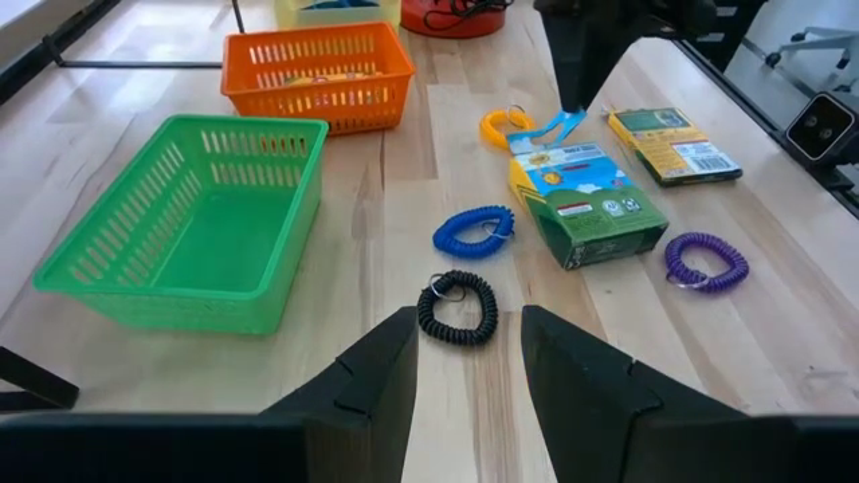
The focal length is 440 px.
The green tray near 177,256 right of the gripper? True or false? False
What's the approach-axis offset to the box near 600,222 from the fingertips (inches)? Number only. 6.9
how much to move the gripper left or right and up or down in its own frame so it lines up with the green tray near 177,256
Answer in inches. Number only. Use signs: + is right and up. (-7.1, -1.9)
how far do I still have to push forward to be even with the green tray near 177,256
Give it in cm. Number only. 16.8
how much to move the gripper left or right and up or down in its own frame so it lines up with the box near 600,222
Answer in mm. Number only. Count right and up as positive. (+99, -27)
